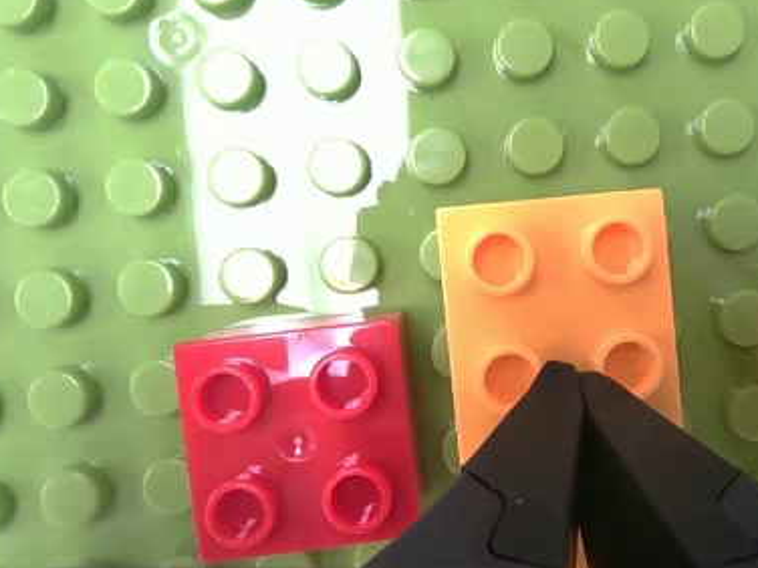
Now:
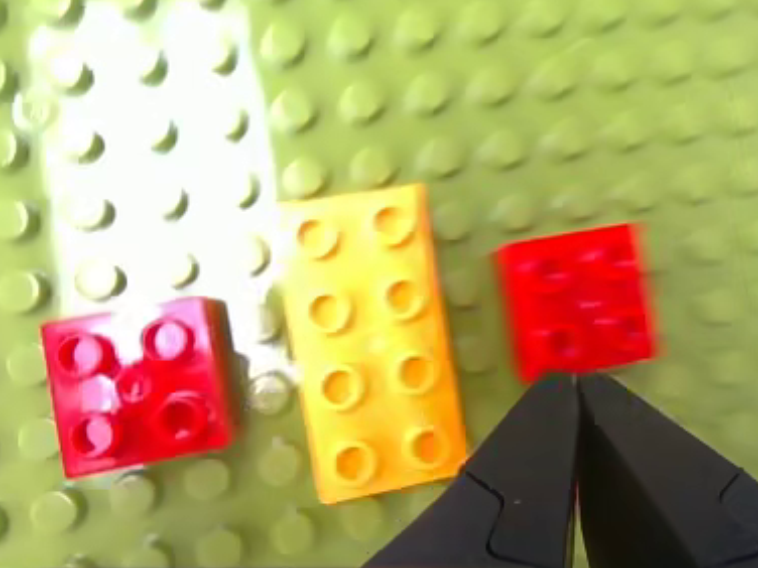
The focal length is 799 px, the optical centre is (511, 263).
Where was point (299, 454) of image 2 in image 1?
hidden
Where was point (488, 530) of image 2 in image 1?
on the gripper
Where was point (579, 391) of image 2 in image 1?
on the gripper
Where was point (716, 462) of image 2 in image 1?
on the gripper
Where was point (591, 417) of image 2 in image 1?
on the gripper
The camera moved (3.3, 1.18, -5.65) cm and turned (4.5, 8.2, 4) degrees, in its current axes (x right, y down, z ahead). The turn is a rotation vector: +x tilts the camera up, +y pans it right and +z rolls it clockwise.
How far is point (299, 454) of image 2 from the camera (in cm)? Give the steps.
In image 1: hidden, so can't triangulate
Estimated depth ≈ 18.5 cm
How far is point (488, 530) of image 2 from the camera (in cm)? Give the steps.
In image 1: it moves with the camera, so can't triangulate
Estimated depth ≈ 6.3 cm
